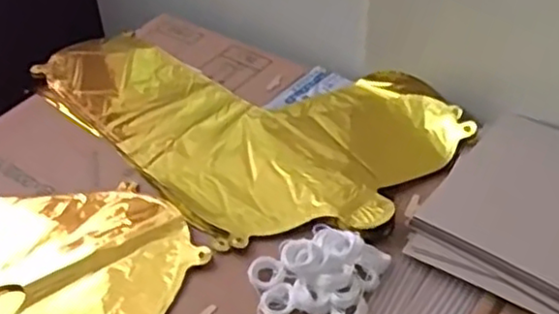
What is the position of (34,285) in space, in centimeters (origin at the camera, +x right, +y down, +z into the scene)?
(-18.1, 9.5, 51.0)

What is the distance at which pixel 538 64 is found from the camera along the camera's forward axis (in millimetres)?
666

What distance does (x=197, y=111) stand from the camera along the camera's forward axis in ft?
2.213

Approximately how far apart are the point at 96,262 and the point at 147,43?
0.333m

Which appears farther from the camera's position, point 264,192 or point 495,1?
point 495,1

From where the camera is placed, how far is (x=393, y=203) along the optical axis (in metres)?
0.563

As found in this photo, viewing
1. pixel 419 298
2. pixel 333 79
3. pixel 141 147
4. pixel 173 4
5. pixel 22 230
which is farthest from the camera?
pixel 173 4

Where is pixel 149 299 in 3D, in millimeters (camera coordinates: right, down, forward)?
(-93, 102, 497)

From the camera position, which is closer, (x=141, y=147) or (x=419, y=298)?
(x=419, y=298)

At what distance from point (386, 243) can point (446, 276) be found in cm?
5.2

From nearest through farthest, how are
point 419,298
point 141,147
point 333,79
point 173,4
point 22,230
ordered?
point 419,298 → point 22,230 → point 141,147 → point 333,79 → point 173,4

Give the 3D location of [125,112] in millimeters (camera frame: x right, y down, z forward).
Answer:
(-153, -44, 686)

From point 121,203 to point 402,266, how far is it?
0.232m

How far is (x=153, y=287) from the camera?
0.505 meters

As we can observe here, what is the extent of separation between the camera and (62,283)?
51.3 cm

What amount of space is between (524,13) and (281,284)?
36.3 cm

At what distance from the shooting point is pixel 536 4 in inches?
26.20

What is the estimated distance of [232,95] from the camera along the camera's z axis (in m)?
0.694

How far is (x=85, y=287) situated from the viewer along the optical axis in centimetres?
50.9

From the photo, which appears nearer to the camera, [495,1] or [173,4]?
[495,1]

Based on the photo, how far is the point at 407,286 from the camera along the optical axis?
508 mm

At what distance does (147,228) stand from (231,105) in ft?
0.592

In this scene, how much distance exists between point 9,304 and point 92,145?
0.608 ft
